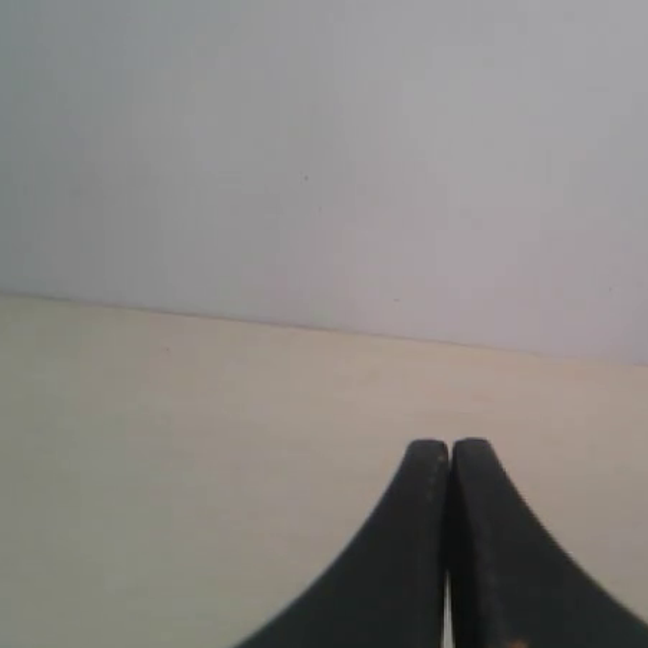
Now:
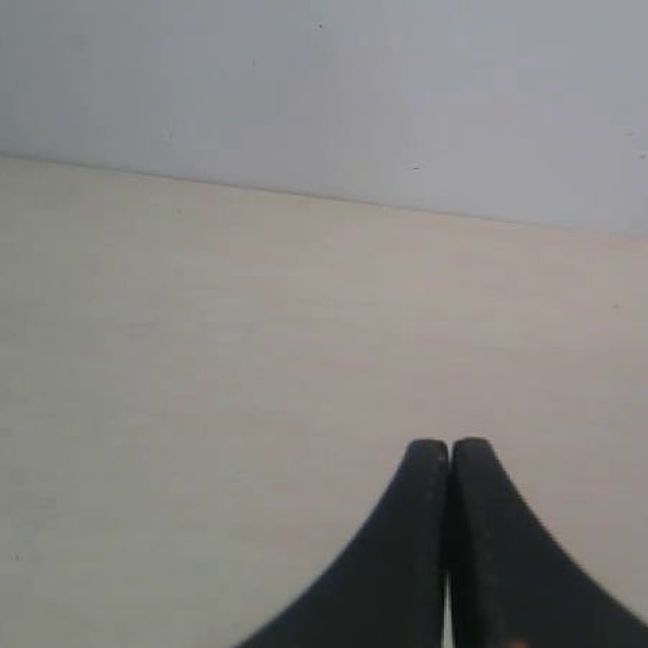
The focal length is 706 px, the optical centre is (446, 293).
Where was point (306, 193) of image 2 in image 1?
[295, 324]
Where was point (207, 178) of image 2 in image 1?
[200, 312]
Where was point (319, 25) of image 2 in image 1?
[308, 176]
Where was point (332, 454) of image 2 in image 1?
hidden
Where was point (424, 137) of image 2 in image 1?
[407, 272]
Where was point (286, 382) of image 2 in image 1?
[274, 538]
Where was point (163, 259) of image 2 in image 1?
[155, 403]
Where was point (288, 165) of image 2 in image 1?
[277, 300]
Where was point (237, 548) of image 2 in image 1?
out of view
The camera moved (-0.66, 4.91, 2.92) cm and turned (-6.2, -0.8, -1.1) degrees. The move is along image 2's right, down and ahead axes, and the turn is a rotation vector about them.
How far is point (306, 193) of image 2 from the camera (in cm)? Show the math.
In image 1: (295, 324)
Lens distortion: small
Corrected for the turn = (295, 324) rotated by (6.2, 0.8, 1.1) degrees = (305, 245)
Parallax in y = 245 - 193 = 52 px
Pixels from centre = 245 - 293 = -48 px
Depth = (focal length * move down - pixels from centre * move ahead) / parallax = (706 * 4.91 - (-48) * 2.92) / 52 = (3466.46 - (-140.16)) / 52 = 3606.62 / 52 = 69.4 cm
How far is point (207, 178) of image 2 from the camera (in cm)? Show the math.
In image 1: (200, 312)
Lens distortion: small
Corrected for the turn = (200, 312) rotated by (6.2, 0.8, 1.1) degrees = (211, 231)
Parallax in y = 231 - 178 = 53 px
Pixels from centre = 231 - 293 = -62 px
Depth = (focal length * move down - pixels from centre * move ahead) / parallax = (706 * 4.91 - (-62) * 2.92) / 53 = (3466.46 - (-181.04)) / 53 = 3647.5 / 53 = 68.8 cm
